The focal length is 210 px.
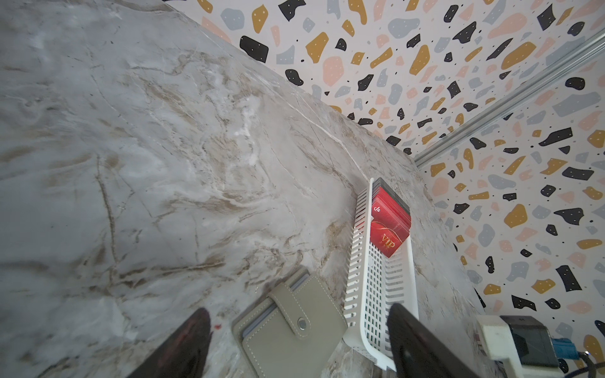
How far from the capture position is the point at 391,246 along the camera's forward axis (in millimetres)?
358

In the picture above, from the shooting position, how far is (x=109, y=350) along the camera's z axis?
0.442 ft

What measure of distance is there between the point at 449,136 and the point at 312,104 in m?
0.53

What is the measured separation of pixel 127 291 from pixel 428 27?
618 millimetres

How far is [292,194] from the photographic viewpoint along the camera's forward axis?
0.30 meters

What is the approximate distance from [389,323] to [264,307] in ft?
0.46

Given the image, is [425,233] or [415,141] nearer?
[425,233]

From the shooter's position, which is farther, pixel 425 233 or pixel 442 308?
pixel 425 233

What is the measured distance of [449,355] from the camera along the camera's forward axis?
0.212ft

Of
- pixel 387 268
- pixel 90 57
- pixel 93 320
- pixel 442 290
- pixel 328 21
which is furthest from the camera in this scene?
pixel 442 290

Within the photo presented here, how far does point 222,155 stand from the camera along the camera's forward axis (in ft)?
0.84

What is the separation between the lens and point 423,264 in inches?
17.45

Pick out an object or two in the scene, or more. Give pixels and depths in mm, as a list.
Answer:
- card holder (287,337): 201 mm

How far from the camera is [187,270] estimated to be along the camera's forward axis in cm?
18.0

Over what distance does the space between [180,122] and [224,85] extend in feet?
0.36

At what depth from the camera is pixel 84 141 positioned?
0.18 metres

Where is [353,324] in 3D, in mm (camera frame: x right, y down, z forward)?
(60, 133, 235)

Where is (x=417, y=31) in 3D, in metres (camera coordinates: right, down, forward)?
(0.245, -0.320, 0.437)
